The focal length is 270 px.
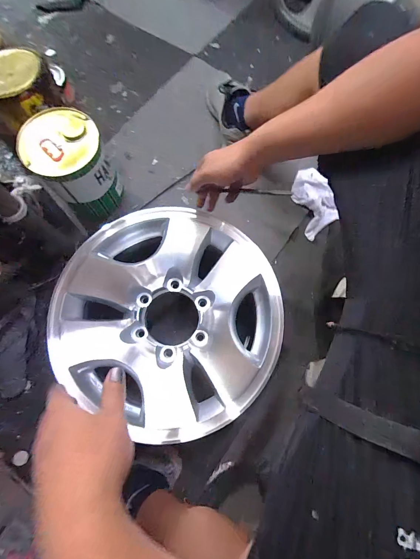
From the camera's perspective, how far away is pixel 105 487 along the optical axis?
7.79 inches

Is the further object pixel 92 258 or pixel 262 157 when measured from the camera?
pixel 92 258

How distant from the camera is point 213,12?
1.153 metres

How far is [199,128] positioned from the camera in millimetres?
849

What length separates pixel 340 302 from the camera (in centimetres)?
66.3

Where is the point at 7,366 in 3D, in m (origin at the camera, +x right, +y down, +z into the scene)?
(-0.469, 0.201, 0.633)

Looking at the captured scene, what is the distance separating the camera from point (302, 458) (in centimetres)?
25.6

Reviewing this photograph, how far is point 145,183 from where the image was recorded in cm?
80.6

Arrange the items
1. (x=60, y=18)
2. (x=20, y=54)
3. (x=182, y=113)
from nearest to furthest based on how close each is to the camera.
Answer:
(x=20, y=54) → (x=182, y=113) → (x=60, y=18)

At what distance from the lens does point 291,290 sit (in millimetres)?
691

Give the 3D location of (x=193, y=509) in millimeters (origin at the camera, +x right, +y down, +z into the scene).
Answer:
(-22, 310, 366)

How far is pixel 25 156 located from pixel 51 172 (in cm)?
6.5

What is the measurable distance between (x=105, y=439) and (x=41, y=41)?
126.6 cm

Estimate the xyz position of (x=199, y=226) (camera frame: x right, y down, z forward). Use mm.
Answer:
(-21, -105, 538)

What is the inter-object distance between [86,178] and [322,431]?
0.635m

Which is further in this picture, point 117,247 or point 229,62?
point 229,62

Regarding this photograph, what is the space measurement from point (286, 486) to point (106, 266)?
44.1 centimetres

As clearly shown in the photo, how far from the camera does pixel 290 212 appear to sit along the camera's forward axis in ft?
2.503

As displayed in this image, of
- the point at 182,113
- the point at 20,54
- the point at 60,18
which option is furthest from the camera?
the point at 60,18

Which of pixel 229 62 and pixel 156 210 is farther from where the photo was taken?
pixel 229 62

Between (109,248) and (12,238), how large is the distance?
0.199 metres

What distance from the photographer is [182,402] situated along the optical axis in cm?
46.5

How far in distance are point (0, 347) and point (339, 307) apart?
0.802 m
